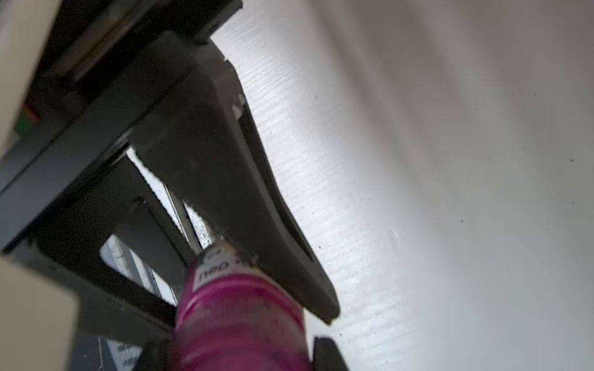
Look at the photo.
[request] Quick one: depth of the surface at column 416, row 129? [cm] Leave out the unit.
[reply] 22.9
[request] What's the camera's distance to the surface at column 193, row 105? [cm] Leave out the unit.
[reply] 8.6
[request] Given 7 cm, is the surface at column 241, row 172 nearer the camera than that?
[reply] nope
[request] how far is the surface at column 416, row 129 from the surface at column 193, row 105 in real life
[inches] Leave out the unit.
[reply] 6.5
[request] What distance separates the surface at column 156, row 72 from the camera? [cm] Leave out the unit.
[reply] 8.2
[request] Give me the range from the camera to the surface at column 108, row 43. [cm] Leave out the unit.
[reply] 8.5
